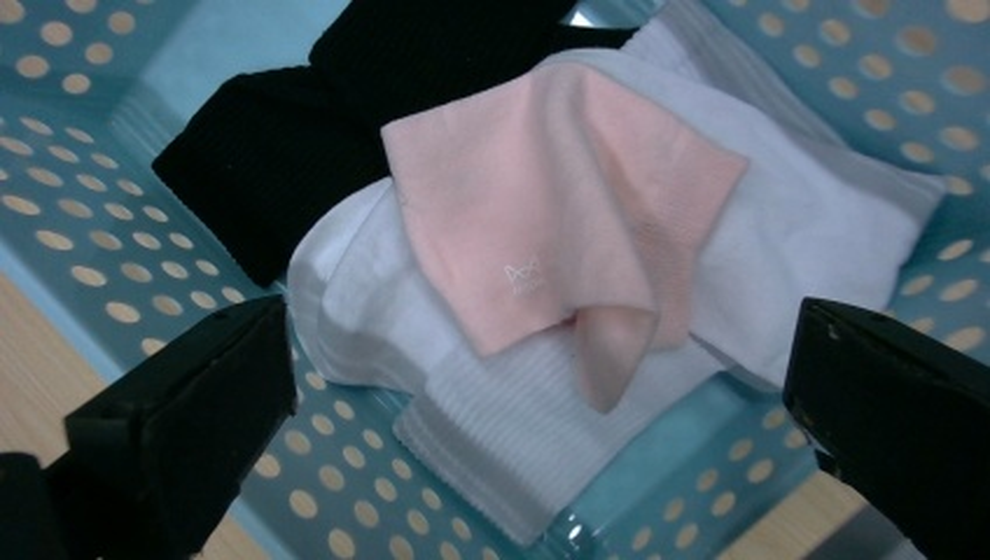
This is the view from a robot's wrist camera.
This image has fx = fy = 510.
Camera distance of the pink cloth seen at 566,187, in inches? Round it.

6

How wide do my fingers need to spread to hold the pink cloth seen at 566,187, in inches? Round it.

4

